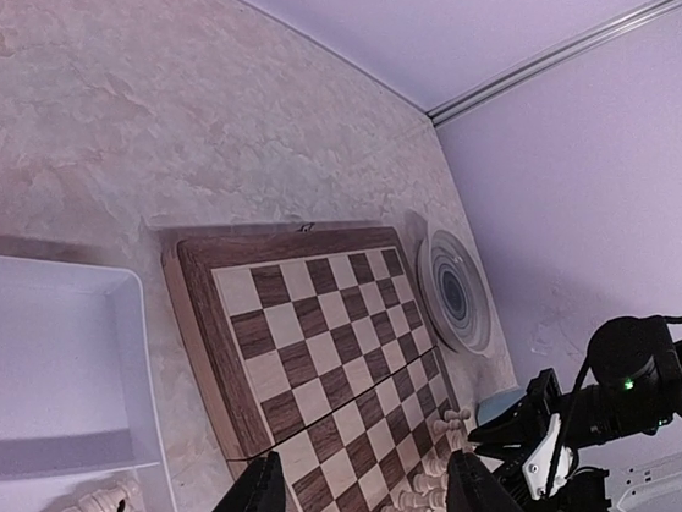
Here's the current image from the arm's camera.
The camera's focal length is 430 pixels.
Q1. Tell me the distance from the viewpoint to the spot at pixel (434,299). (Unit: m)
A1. Maybe 0.52 meters.

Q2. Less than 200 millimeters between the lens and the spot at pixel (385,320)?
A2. No

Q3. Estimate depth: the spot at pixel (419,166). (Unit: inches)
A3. About 28 inches from the camera.

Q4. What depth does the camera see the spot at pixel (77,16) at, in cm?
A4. Roughly 27 centimeters.

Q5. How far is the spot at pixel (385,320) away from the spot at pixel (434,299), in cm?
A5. About 13 centimeters apart.

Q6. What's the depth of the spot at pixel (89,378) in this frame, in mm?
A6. 206 millimeters from the camera.

